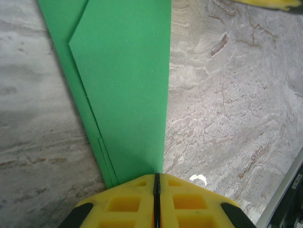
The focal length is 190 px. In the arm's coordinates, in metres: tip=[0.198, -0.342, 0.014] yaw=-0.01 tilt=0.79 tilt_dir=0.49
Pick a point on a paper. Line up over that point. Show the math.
Paper: at (128, 85)
Spot straight below the gripper: (151, 181)
Error right in the picture ≈ -0.016 m
Error up in the picture ≈ 0.048 m
Picture right, in the arm's axes = (cos(yaw), sin(yaw)) = (cos(-0.01), sin(-0.01)) = (1.000, -0.010)
Picture up, in the arm's axes = (-sin(yaw), cos(yaw)) = (0.010, 1.000)
Move = error right × picture right + error up × picture up = -0.016 × (1.000, -0.010) + 0.048 × (0.010, 1.000) = (-0.016, 0.048) m
Target = tip + move = (0.198, -0.342) + (-0.016, 0.048) = (0.182, -0.294) m
Length of the move = √((-0.016)² + 0.048²) = 0.051 m
Lined up before moving (within 0.02 m)? 0.051 ≥ 0.02, so no
